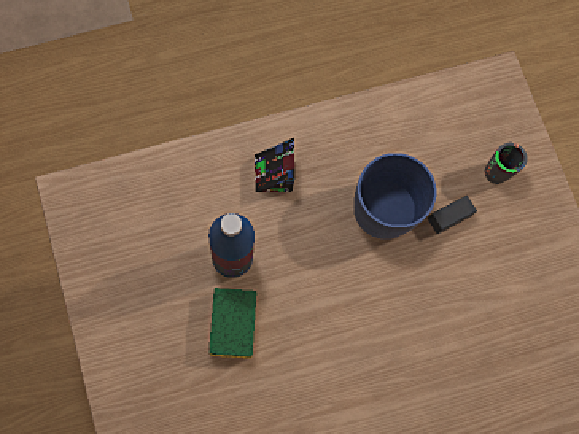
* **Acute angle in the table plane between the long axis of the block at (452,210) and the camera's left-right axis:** 29°
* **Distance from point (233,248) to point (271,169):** 22 centimeters
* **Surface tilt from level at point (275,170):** 48°
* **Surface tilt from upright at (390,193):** 89°
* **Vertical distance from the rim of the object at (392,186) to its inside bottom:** 9 centimeters
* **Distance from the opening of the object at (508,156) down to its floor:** 6 centimeters
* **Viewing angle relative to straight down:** 18°
